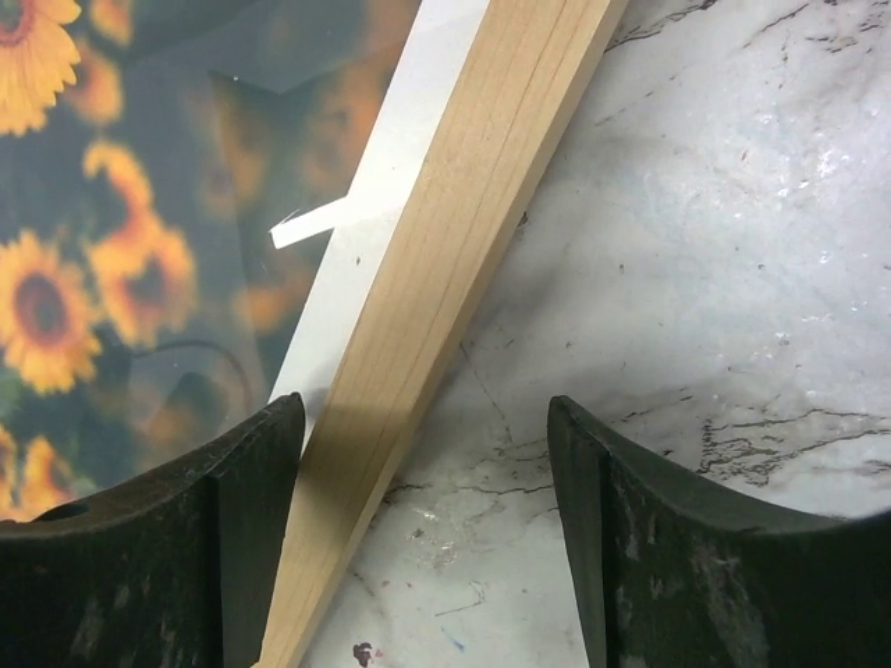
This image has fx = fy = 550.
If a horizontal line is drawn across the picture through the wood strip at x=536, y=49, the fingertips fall below it.
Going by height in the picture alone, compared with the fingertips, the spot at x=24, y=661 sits lower.
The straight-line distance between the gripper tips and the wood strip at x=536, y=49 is 9.2 cm.
